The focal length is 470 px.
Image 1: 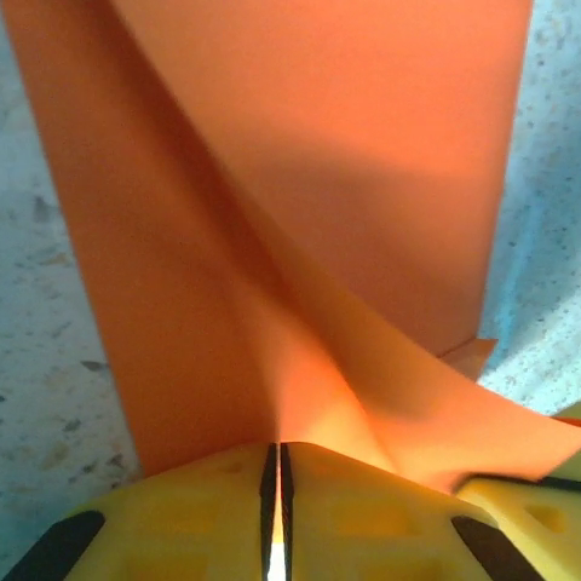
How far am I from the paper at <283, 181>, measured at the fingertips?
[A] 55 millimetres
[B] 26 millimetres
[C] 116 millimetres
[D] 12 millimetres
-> A
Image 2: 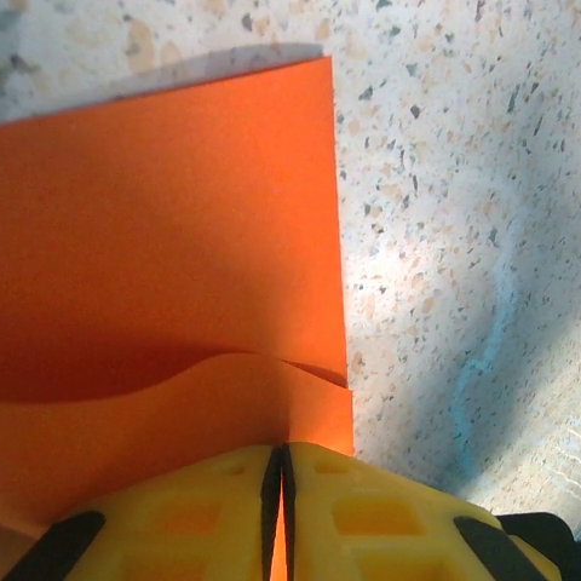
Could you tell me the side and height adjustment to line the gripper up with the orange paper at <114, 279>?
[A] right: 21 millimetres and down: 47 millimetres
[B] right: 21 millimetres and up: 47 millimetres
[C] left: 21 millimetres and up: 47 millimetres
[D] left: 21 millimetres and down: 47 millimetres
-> C
